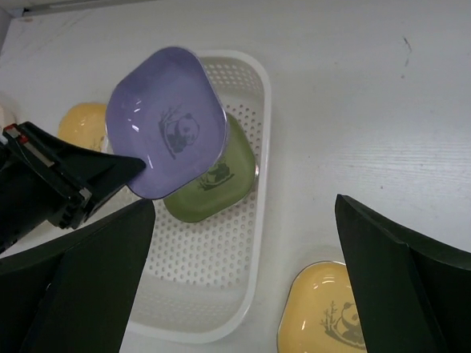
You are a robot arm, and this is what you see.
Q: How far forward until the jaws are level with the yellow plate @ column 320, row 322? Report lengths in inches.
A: 0.6 in
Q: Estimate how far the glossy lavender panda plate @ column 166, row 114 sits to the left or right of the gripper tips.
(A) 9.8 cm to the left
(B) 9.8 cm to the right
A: A
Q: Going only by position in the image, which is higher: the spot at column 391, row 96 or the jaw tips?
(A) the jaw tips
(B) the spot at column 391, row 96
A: B
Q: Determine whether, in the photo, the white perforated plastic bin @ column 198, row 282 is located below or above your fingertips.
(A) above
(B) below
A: B
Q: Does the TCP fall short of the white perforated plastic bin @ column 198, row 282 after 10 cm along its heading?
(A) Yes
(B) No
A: B
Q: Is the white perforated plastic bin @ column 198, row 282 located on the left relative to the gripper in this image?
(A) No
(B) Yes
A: B
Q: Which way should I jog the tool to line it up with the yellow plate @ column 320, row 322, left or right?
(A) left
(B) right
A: B
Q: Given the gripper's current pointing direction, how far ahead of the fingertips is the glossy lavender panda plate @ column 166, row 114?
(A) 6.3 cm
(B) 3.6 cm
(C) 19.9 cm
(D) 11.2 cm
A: C
